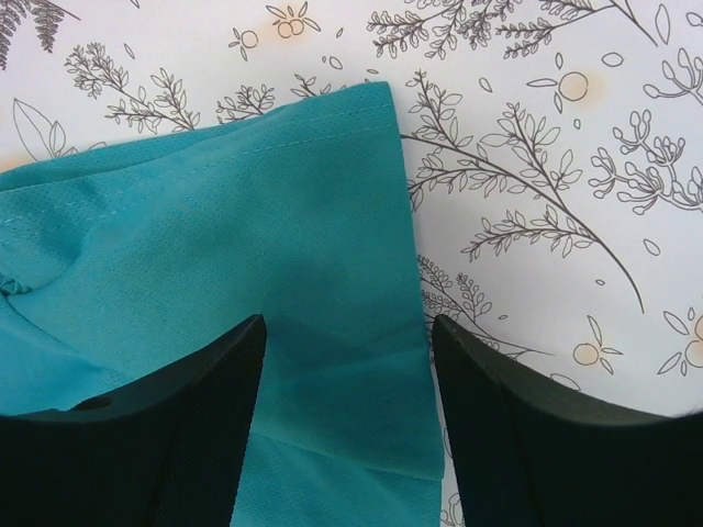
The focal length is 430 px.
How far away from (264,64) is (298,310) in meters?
0.085

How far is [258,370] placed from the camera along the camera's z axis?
0.457ft

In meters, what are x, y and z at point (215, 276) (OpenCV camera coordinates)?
(-0.047, 0.003, 0.149)

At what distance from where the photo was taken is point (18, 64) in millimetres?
155

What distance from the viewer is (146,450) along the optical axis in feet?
0.215

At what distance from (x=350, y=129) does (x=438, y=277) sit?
59 mm

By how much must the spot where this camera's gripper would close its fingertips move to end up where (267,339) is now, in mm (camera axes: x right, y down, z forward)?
(-29, 6, 4)

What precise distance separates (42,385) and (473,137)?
0.183 metres

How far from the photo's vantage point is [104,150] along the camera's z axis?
6.06 inches

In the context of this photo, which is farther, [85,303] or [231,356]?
[85,303]

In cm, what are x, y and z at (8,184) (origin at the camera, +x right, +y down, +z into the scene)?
(-12.0, -2.9, 14.9)

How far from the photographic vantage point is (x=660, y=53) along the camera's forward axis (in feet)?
0.438

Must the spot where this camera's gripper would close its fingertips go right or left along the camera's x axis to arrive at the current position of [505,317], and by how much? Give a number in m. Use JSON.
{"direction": "right", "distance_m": 0.055}

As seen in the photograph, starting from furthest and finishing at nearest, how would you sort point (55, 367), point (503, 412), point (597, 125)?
point (55, 367) → point (597, 125) → point (503, 412)

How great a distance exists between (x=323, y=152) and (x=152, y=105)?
0.065 meters

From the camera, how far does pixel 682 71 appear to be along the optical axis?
0.134 meters

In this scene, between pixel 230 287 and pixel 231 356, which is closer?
pixel 231 356

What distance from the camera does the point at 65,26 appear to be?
151 mm

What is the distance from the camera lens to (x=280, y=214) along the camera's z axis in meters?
0.146

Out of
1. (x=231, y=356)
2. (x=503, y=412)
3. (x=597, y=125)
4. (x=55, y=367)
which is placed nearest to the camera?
(x=503, y=412)

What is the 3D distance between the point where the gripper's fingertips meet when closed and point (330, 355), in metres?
0.014

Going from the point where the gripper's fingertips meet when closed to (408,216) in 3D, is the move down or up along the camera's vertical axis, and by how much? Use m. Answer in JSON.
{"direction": "up", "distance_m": 0.037}

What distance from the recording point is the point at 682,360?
0.146 metres

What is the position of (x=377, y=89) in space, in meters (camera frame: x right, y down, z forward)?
(0.008, -0.059, 0.141)

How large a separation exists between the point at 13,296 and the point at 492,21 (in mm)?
192

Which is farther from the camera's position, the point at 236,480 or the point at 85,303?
the point at 85,303

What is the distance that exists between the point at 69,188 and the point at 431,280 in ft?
0.426
